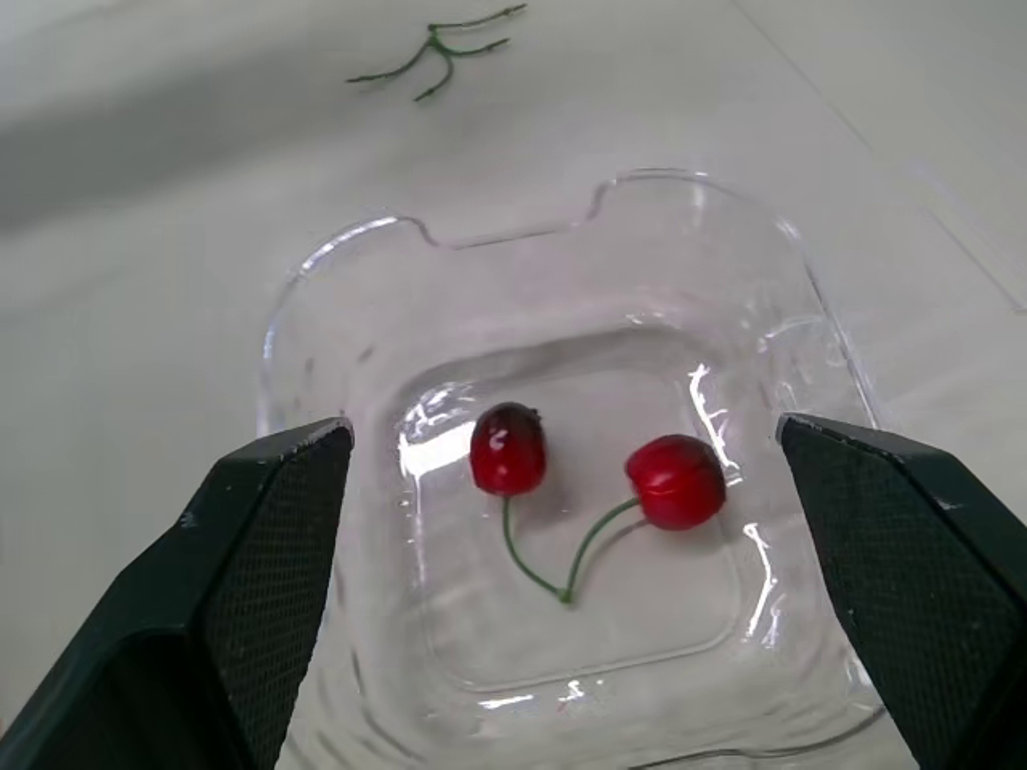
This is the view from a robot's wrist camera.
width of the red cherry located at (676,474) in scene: 27 mm
